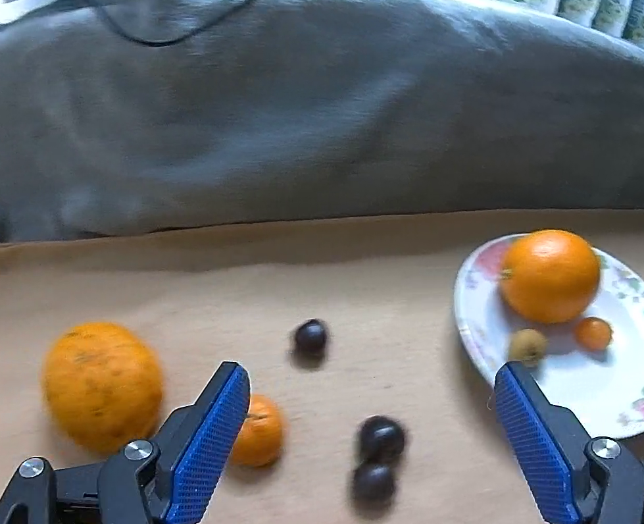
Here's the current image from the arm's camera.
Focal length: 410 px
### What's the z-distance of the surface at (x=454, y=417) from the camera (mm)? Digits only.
212

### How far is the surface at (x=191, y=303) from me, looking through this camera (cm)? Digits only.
26.9

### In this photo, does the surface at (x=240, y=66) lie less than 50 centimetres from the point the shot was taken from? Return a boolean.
True

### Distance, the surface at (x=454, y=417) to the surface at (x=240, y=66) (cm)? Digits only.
24.8

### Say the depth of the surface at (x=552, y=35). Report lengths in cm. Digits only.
22.8

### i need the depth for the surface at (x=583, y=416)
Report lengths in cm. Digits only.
18.8

